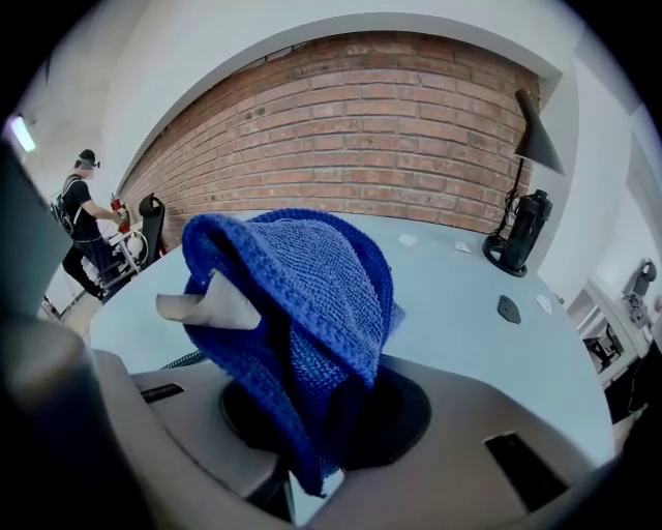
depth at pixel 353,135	17.3 in
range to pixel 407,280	10.9 in
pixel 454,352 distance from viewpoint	6.2 in
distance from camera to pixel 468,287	9.7 in
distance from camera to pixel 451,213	18.7 in
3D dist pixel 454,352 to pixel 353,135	24.6 in
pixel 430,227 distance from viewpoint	19.1 in
